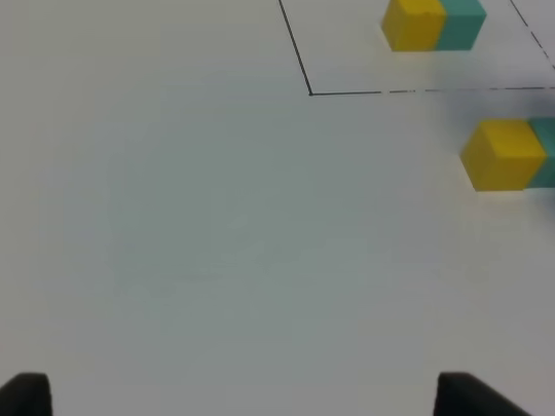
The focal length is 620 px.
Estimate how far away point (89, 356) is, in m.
0.382
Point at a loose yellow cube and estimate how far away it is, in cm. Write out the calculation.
Pixel: (504, 156)
Endpoints: (504, 119), (504, 189)
Apparent size = 189 - 119 = 70 px
Actual size ≈ 5.4 cm
Distance from the camera = focal length * actual size / apparent size = 620 * 5.4 / 70 = 47.8 cm
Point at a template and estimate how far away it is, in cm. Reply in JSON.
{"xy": [349, 58], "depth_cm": 58.2}
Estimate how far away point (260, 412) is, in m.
0.367
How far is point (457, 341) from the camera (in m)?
0.405
